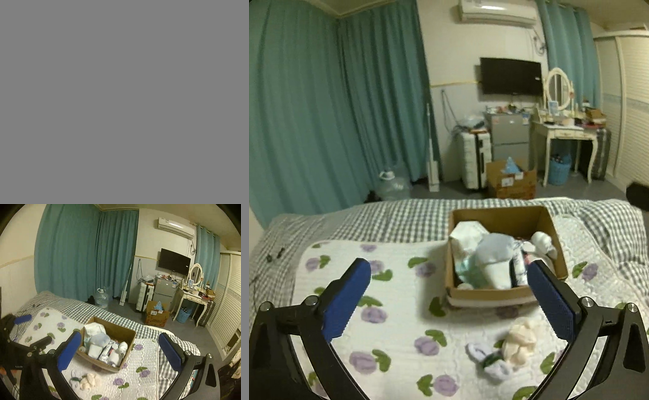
[request] Guess how far the surface at <179, 248> is from the lens.
A. 5.71 metres
B. 0.74 metres
C. 2.89 metres
D. 1.46 metres
[reply] D.
[request] From this vantage point, how far off is the dressing table @ <194, 297>?
A. 0.70 metres
B. 0.34 metres
C. 0.17 metres
D. 1.44 metres
[reply] D.
[request] Next: the white suitcase @ <144, 297> or the floor box @ <156, 317>, which is closer to the camera?
A. the white suitcase
B. the floor box
[reply] B.
[request] How far does the camera sit from the surface at <181, 351>?
A. 0.07 metres
B. 0.12 metres
C. 0.04 metres
[reply] A.
[request] In this picture, how far from the camera is the surface at <87, 301>?
A. 4.07 metres
B. 2.14 metres
[reply] B.
[request] How far do you reckon the surface at <117, 255> is from the white suitcase @ <144, 297>?
A. 1.18 metres
B. 0.58 metres
C. 2.39 metres
D. 4.84 metres
[reply] A.
[request] How far away does the surface at <107, 335> sit from the point where this was shot?
A. 0.10 metres
B. 0.47 metres
C. 0.22 metres
[reply] B.
